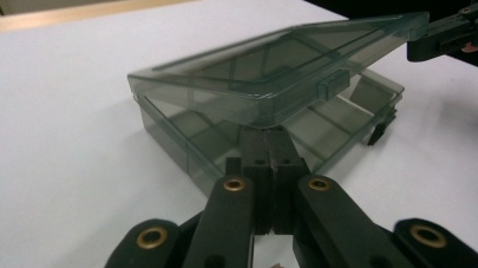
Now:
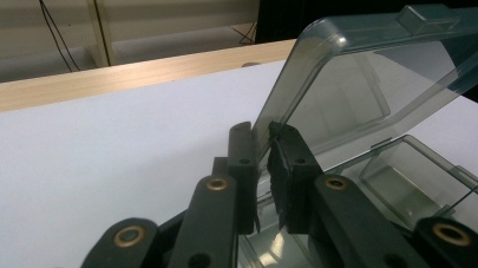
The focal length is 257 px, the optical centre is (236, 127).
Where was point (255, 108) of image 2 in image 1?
[167, 36]
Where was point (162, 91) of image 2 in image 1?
[69, 29]
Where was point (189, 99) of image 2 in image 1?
[99, 33]
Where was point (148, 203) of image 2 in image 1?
[61, 110]
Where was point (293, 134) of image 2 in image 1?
on the gripper
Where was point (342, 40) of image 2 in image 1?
moved
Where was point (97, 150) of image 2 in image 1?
out of view
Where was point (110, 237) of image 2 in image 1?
on the gripper
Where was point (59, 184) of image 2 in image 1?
out of view
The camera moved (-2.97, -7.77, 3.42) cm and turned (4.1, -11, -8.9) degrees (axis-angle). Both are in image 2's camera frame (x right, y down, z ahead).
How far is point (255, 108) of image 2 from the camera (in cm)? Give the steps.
Same point in image 1: (167, 36)
Lens distortion: small
With the camera's turn undone = (167, 36) rotated by (-4.1, 11, 8.9) degrees = (231, 53)
Parallax in y = 53 - 108 = -55 px
Pixels from centre = 53 - 127 = -74 px
Depth = (focal length * move down - pixels from centre * move ahead) / parallax = (257 * (-7.77) - (-74) * 3.42) / (-55) = (-1996.89 - (-253.08)) / (-55) = -1743.81 / (-55) = 31.7 cm
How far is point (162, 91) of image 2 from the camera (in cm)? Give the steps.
Same point in image 1: (69, 29)
Lens distortion: small
With the camera's turn undone = (69, 29) rotated by (-4.1, 11, 8.9) degrees = (148, 39)
Parallax in y = 39 - 91 = -52 px
Pixels from centre = 39 - 127 = -88 px
Depth = (focal length * move down - pixels from centre * move ahead) / parallax = (257 * (-7.77) - (-88) * 3.42) / (-52) = (-1996.89 - (-300.96)) / (-52) = -1695.93 / (-52) = 32.6 cm
